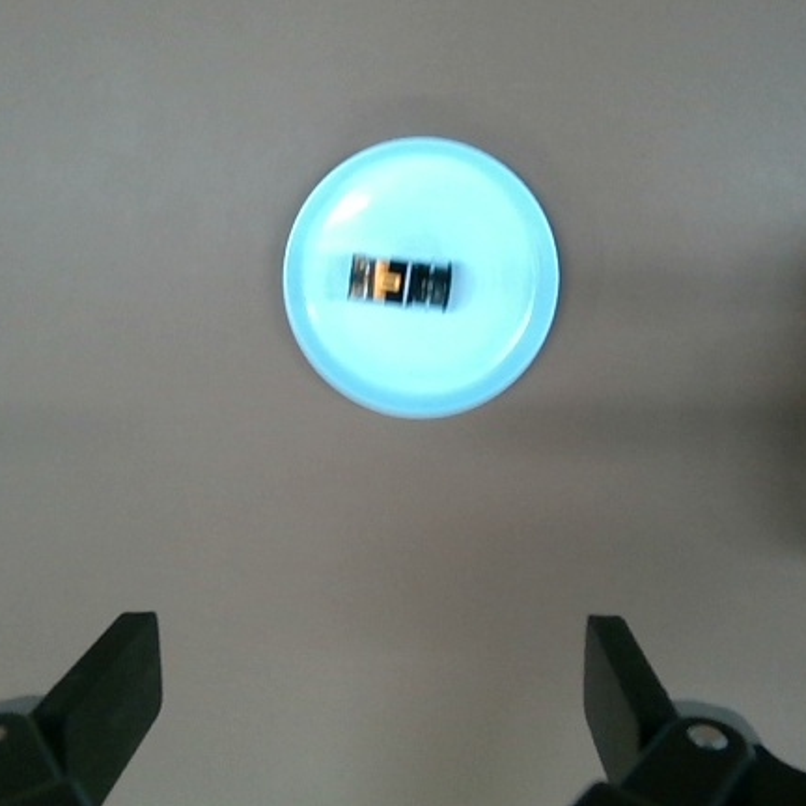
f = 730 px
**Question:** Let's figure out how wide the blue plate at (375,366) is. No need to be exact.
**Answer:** 186 mm

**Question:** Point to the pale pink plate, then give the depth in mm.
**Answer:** pale pink plate not found

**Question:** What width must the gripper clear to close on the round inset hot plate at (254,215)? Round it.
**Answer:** no round inset hot plate in this image

